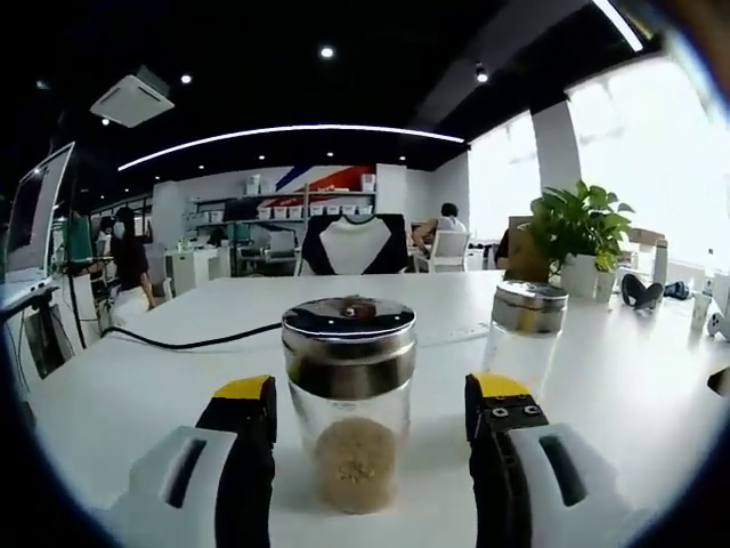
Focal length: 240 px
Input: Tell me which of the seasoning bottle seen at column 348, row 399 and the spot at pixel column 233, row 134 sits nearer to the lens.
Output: seasoning bottle seen at column 348, row 399
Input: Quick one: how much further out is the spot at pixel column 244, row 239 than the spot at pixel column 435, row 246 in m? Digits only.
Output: 1.02
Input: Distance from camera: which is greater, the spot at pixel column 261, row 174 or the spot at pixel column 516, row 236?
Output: spot at pixel column 261, row 174
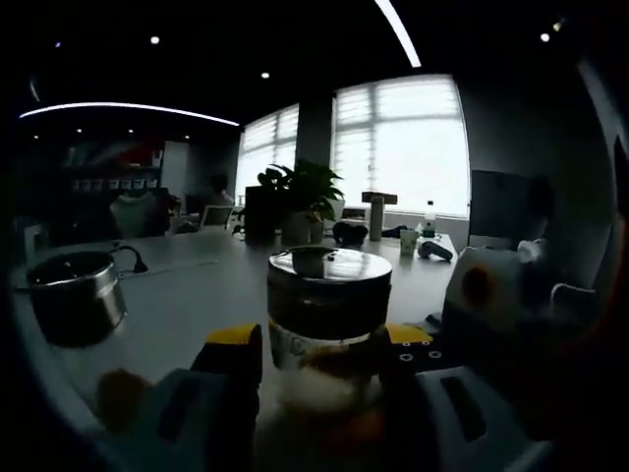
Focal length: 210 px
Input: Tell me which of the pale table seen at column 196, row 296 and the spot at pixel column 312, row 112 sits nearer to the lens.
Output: pale table seen at column 196, row 296
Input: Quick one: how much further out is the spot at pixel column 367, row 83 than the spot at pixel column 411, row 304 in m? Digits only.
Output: 1.96
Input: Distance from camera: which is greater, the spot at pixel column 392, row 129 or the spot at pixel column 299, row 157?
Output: spot at pixel column 299, row 157
